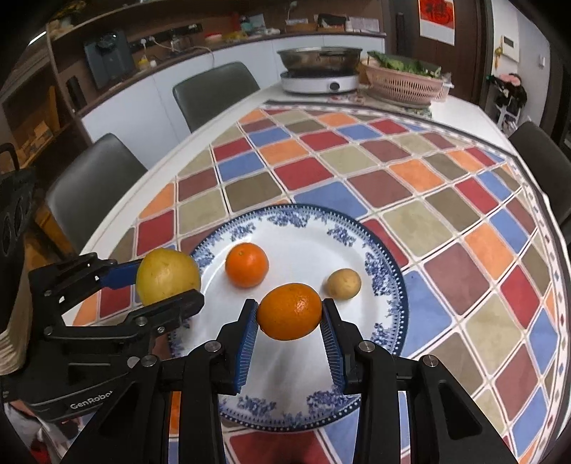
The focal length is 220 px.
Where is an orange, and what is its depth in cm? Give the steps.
Position in the image: (290, 311)
Edge pixels: (257, 311), (321, 311)
Apparent size = 321 − 257 = 64 px
Real size ≈ 3.2 cm
Depth = focal length × real size / apparent size = 220 × 3.2 / 64 = 11.0 cm
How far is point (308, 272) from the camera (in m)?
0.201
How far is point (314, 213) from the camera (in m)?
0.231
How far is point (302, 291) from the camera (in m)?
0.108
